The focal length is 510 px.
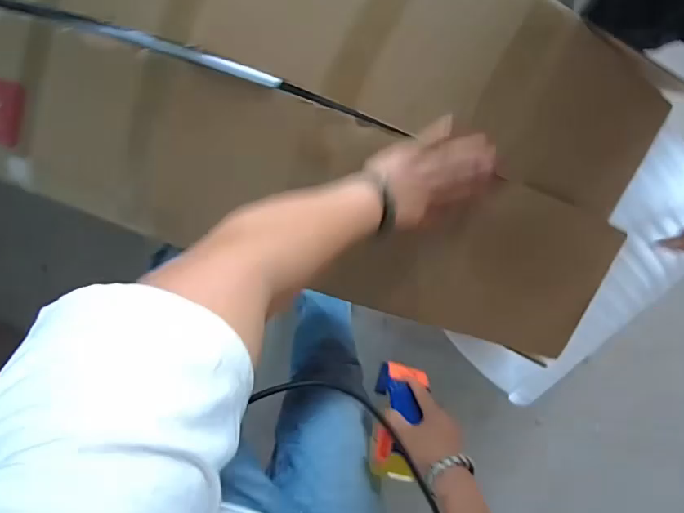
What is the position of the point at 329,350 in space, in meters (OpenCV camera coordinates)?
(-0.022, 0.148, 0.806)

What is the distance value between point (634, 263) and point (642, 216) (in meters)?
0.088

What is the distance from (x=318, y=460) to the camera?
1.984ft

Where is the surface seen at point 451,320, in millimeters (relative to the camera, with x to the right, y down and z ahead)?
(142, 83, 642)

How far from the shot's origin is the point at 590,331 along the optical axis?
2.642 ft

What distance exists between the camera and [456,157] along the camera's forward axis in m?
0.531

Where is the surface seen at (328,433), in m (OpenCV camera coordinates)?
(-0.027, 0.229, 0.641)

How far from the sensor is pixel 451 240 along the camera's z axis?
1.947 feet

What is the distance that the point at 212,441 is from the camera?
8.14 inches

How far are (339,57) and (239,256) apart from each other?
0.287 meters

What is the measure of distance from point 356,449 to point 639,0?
810 millimetres

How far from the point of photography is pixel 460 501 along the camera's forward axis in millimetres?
459

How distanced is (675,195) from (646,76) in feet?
0.873

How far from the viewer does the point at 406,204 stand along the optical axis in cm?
53.5

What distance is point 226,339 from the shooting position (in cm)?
24.1

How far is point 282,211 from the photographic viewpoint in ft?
1.176
